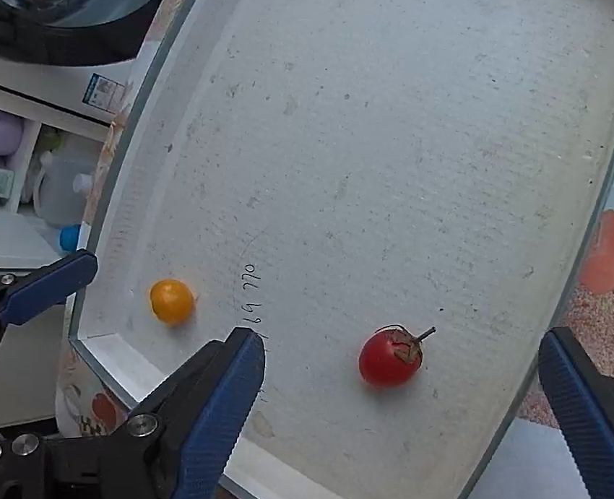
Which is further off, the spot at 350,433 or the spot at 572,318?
the spot at 350,433
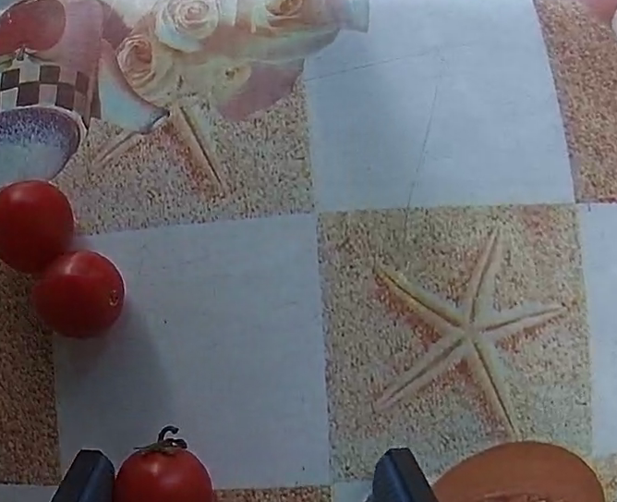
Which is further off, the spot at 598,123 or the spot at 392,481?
the spot at 598,123
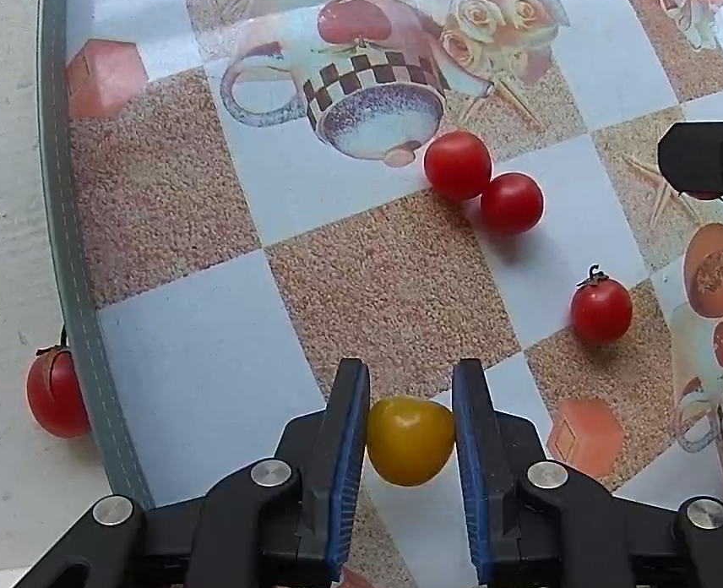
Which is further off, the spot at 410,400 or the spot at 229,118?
the spot at 229,118
